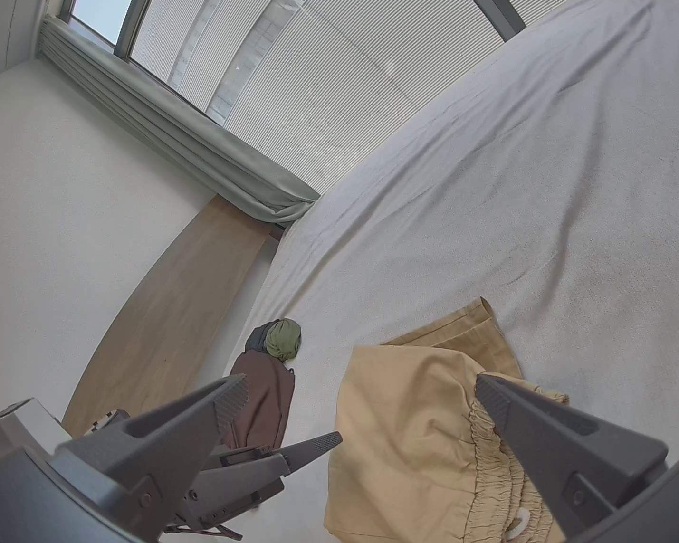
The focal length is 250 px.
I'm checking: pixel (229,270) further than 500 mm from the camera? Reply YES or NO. YES
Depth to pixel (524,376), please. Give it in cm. 17.9 cm
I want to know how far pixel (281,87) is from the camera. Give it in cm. 101.8 cm
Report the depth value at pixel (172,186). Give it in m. 1.206 m
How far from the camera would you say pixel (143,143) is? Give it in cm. 115.1 cm
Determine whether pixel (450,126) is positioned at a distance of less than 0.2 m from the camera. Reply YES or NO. NO
